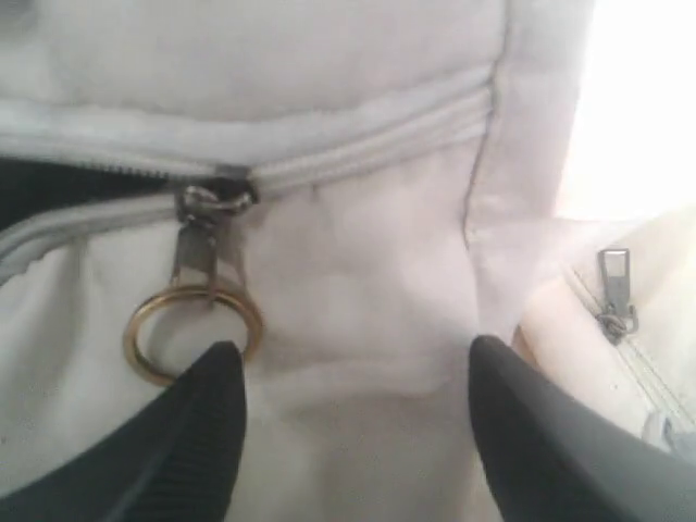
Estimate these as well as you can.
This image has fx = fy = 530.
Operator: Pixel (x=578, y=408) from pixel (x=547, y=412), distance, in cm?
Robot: About 0.6 cm.
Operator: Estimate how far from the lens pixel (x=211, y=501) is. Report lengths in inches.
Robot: About 3.8 in.
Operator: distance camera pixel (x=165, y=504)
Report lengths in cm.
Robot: About 7.5 cm.
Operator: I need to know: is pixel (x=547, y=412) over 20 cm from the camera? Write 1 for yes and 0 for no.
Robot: 0
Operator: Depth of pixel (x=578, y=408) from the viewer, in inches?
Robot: About 3.4 in.
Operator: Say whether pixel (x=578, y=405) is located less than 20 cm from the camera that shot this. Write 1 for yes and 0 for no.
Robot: 1
